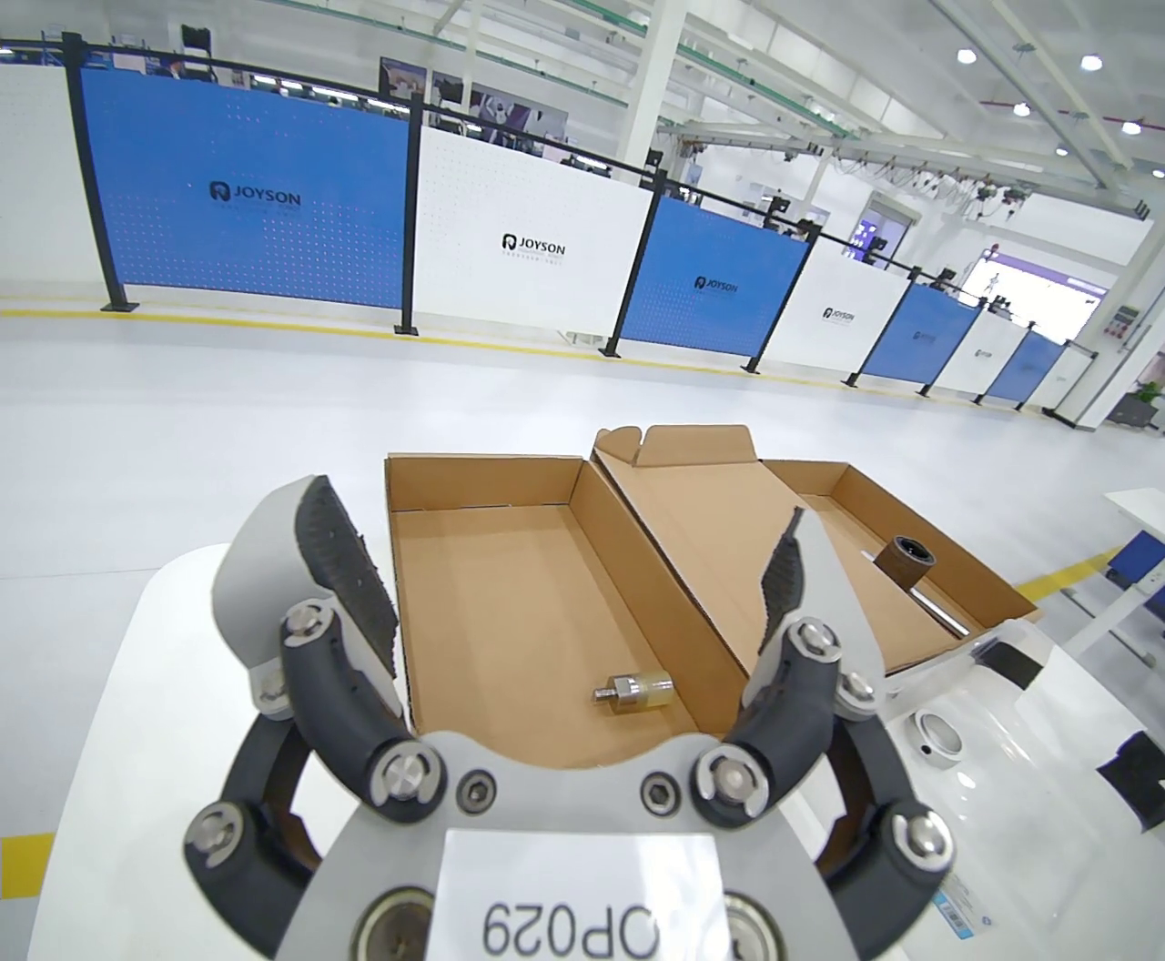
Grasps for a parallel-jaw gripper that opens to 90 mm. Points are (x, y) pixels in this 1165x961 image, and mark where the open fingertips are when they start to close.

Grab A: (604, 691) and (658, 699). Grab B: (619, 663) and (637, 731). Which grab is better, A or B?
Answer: B

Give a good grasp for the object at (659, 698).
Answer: [[623, 670], [642, 723]]

